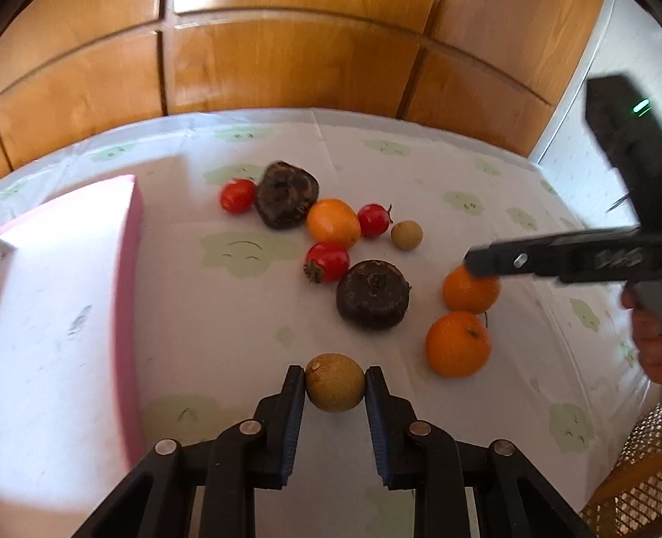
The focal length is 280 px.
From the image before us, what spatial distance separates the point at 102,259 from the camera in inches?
6.01

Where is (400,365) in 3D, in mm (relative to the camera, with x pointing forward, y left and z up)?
(153, -41, -56)

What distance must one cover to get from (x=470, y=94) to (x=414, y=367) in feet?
1.65

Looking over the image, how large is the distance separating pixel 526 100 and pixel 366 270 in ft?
1.91

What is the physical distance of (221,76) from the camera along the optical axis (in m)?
0.32

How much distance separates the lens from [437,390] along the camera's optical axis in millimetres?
145

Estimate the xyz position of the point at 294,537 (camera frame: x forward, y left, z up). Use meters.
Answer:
(0.083, 0.017, -0.120)

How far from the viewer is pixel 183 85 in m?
0.31

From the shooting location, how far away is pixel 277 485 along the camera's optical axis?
0.182 ft

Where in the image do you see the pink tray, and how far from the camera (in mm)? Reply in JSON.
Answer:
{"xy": [127, 273], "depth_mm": 139}

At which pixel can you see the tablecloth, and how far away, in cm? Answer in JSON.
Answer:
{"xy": [226, 319], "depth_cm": 15.1}

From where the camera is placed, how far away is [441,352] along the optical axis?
5.48 inches

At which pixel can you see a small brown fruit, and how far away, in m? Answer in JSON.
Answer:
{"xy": [335, 382], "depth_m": 0.098}

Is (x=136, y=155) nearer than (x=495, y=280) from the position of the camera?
No

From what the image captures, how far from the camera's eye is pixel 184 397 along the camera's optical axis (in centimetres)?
11.7

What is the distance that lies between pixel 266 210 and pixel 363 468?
0.17 meters

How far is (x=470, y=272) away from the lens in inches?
6.09

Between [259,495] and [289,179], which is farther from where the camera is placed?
[289,179]

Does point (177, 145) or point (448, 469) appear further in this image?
point (177, 145)

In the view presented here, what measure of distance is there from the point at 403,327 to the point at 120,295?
16.9 centimetres
